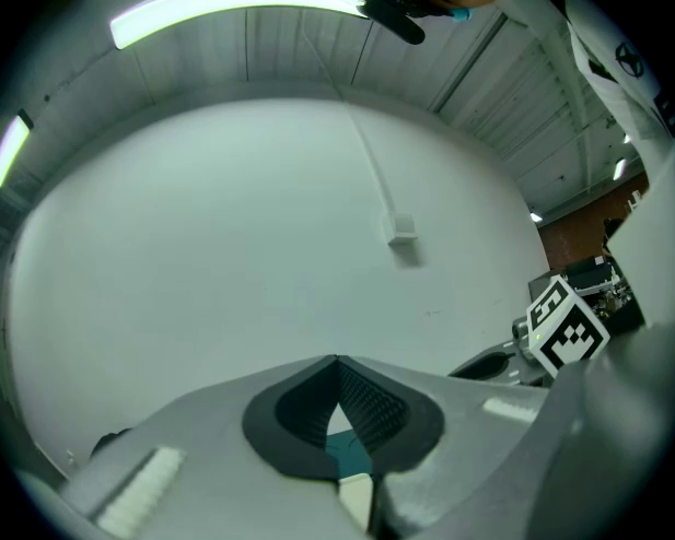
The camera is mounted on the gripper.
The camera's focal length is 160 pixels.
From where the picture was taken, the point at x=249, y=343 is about 32.0 centimeters away.
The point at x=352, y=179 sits 50.3 centimeters from the camera.
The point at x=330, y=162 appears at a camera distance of 50.6 centimeters.
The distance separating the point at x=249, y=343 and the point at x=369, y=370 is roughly 33.6 centimeters.
